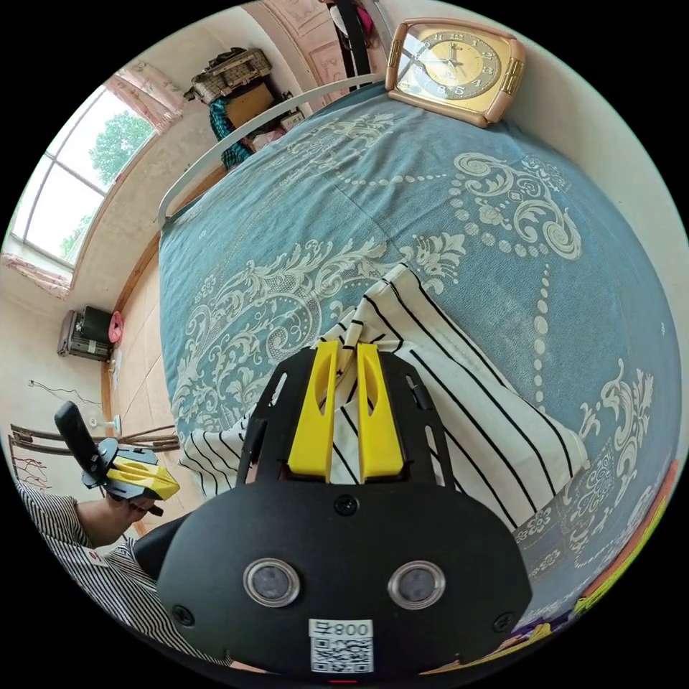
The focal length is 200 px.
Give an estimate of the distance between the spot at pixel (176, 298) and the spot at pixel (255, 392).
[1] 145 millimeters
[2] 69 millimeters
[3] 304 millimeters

[3]

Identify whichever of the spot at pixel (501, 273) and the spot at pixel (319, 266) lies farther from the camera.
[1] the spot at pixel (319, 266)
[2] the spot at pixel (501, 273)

[1]

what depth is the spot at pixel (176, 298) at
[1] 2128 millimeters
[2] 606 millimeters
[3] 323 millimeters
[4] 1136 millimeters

[3]

